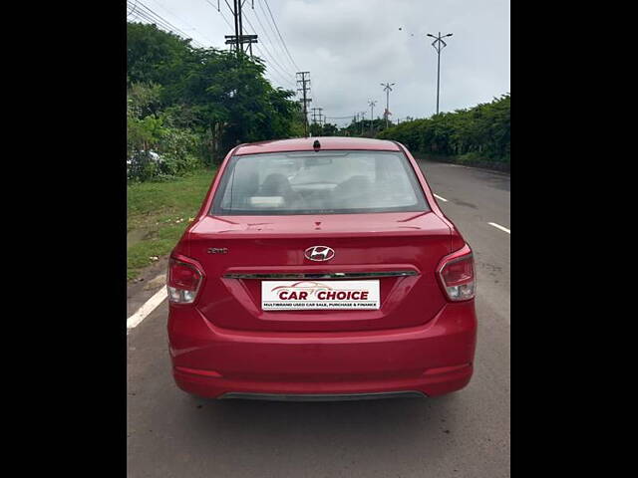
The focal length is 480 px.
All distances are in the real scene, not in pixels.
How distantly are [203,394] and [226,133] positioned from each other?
78.3ft

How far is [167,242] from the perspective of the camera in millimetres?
7223

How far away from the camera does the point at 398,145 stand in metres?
3.33

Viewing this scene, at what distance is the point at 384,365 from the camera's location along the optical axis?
218 cm

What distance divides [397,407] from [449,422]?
0.30 m

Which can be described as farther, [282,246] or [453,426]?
[453,426]

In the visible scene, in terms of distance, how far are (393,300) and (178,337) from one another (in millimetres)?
1032

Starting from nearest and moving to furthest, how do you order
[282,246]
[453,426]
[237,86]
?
[282,246] → [453,426] → [237,86]

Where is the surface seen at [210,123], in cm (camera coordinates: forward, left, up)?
(2288, 512, 545)

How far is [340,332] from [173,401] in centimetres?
134

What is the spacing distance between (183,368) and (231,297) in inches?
17.4

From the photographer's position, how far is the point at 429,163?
33.3m

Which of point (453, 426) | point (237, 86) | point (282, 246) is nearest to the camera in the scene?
point (282, 246)

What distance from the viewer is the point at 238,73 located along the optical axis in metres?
23.6

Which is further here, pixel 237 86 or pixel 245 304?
pixel 237 86

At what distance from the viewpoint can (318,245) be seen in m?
2.19

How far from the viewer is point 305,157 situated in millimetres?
3027

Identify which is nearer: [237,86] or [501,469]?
[501,469]

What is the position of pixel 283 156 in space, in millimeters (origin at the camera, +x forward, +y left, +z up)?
(3051, 223, 519)

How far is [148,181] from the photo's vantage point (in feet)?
50.7

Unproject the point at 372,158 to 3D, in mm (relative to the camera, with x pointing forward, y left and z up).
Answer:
(3080, -340, 511)

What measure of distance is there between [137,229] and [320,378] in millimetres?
7313

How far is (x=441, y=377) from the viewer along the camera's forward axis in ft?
7.36
